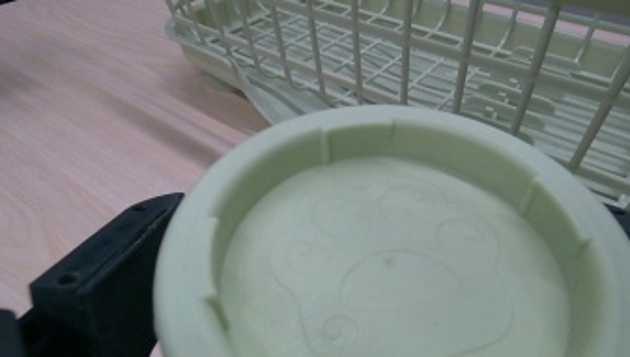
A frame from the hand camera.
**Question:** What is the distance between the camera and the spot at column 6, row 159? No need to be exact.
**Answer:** 0.30 meters

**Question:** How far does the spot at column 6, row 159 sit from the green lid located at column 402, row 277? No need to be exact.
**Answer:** 0.34 meters

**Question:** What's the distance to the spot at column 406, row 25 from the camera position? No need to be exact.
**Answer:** 0.19 meters

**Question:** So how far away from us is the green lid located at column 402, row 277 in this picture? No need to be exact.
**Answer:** 0.07 meters

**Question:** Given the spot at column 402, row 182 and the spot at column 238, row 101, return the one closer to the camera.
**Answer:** The spot at column 402, row 182

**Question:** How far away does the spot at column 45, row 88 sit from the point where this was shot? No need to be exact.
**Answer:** 0.38 meters

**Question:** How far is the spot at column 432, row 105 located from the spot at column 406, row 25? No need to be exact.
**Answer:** 0.12 meters

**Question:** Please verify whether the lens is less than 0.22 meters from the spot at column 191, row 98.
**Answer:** No

